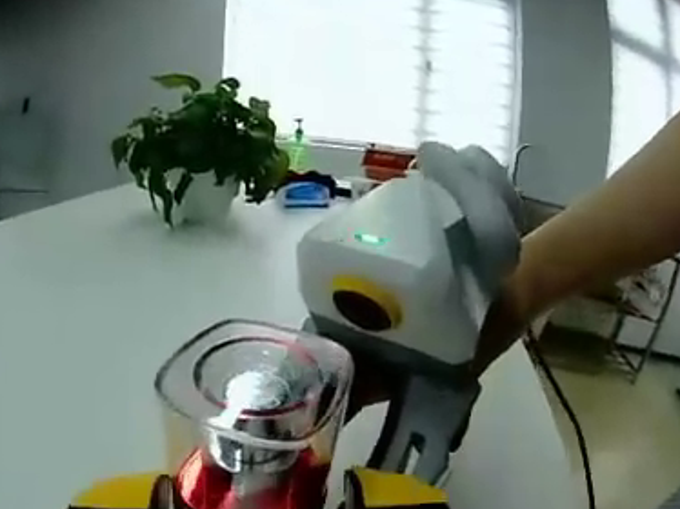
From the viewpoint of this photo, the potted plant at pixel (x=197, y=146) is 67.1cm away.
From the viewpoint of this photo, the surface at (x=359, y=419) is 29.8cm away.
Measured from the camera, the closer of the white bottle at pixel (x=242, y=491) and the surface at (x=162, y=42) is the white bottle at pixel (x=242, y=491).
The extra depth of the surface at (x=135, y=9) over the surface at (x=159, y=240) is 132.7cm.
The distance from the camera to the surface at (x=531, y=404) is 34.0cm.
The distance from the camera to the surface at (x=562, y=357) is 200.1cm.
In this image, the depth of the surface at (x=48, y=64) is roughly 211.9cm.
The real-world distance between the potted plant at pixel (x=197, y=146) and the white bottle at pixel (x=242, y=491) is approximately 69.9cm.
